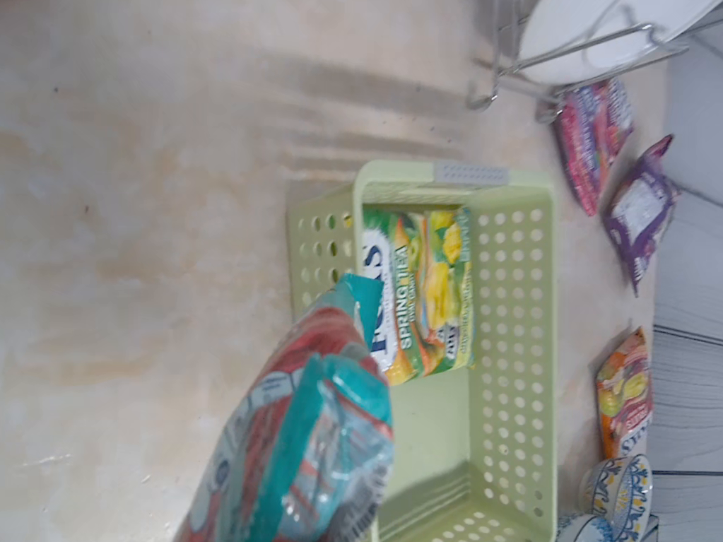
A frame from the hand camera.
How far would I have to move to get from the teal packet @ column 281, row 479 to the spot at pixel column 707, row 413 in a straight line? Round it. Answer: 88 cm
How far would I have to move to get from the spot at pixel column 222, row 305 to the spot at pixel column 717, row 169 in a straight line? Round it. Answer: 76 cm
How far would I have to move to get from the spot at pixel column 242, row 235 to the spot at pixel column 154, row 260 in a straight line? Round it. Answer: 6 cm
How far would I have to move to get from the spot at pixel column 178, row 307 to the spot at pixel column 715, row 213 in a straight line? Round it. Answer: 79 cm
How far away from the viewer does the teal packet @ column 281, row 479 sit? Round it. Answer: 8 cm
